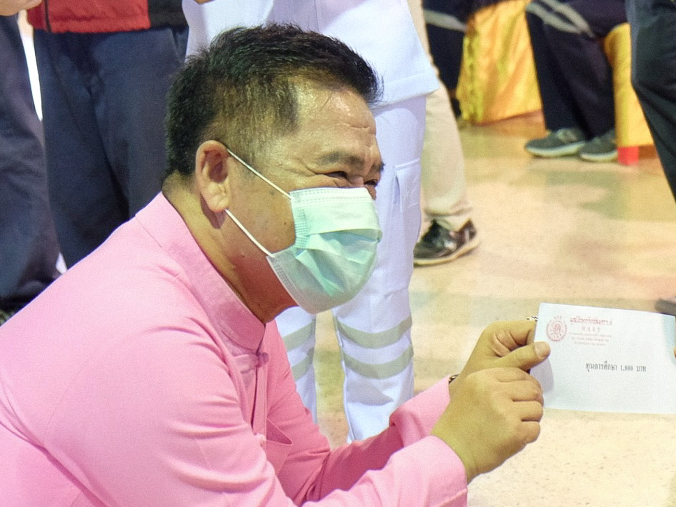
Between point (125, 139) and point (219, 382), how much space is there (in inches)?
66.6

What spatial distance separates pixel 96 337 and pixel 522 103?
5579mm

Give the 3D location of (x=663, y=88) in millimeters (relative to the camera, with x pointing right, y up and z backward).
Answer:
(776, 394, -3334)

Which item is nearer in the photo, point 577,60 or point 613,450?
point 613,450

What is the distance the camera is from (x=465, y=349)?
3.82 metres

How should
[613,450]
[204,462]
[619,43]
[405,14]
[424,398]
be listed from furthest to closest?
[619,43] → [613,450] → [405,14] → [424,398] → [204,462]

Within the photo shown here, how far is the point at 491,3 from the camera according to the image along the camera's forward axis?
267 inches

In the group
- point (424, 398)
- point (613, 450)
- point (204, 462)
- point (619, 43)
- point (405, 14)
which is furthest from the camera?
point (619, 43)

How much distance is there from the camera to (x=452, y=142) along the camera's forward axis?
15.1ft

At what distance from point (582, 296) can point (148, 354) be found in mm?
2804

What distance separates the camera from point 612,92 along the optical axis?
604cm

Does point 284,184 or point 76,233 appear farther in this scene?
point 76,233

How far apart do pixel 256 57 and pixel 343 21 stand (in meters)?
0.98

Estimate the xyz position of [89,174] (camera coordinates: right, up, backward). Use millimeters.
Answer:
(-553, 176, -3172)

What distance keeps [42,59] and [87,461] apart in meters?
1.87

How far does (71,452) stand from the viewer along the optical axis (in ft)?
4.79

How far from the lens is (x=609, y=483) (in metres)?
2.97

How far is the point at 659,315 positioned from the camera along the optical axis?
1618mm

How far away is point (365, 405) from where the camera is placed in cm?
274

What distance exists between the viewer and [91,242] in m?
3.23

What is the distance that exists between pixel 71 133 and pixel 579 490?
1362 mm

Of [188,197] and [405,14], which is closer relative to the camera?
[188,197]

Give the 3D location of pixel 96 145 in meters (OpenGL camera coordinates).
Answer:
(-0.54, 0.24, -3.18)
